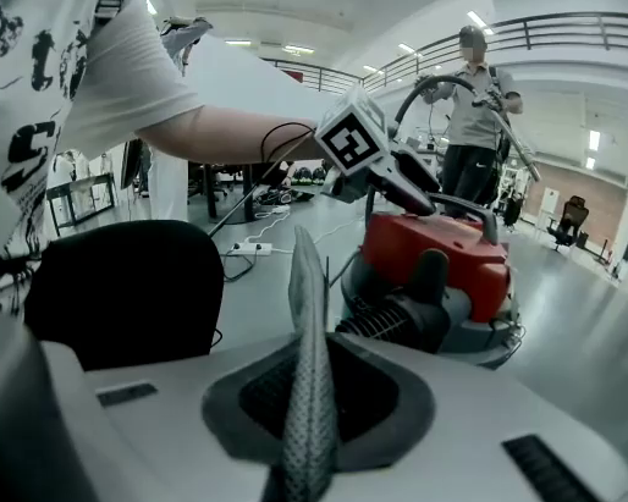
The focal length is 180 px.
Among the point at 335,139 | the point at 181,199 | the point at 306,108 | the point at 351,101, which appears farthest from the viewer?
the point at 306,108

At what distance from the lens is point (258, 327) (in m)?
0.59

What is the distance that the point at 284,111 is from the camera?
10.907 ft

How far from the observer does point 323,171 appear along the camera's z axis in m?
4.28

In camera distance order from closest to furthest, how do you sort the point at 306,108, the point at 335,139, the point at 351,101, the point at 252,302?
the point at 351,101 < the point at 335,139 < the point at 252,302 < the point at 306,108

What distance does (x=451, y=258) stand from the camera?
0.503 feet

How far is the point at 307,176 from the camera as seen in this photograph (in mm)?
4250

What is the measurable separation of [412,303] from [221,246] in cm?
118.6

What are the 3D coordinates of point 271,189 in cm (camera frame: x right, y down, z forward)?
(-55.1, -78.9, 228.4)

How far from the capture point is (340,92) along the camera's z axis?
5014mm

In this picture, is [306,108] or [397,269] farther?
[306,108]

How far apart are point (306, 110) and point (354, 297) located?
474.9 centimetres

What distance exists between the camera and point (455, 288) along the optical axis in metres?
0.16

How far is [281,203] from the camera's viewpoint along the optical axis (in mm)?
2148

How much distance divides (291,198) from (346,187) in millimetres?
2111

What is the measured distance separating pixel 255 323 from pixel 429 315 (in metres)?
0.59

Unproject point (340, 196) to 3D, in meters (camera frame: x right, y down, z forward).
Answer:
(0.043, -0.090, 0.290)

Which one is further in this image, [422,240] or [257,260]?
[257,260]

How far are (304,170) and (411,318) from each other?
457.1 centimetres

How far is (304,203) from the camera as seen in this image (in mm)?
2331

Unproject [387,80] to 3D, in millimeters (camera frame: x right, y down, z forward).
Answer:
(2162, -5096, 3967)

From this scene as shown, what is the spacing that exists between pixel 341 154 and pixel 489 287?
0.23m

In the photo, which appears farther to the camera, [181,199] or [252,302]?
[181,199]
